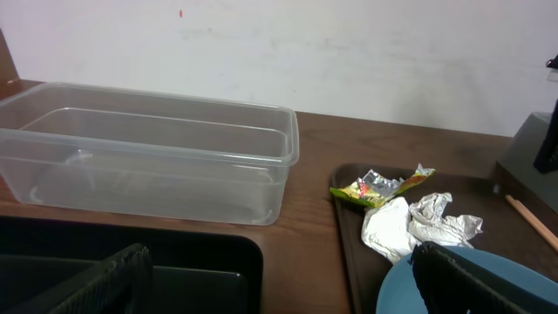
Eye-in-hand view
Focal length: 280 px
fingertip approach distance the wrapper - 26 cm
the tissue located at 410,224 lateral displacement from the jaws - 15 cm to the right
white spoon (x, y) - not visible
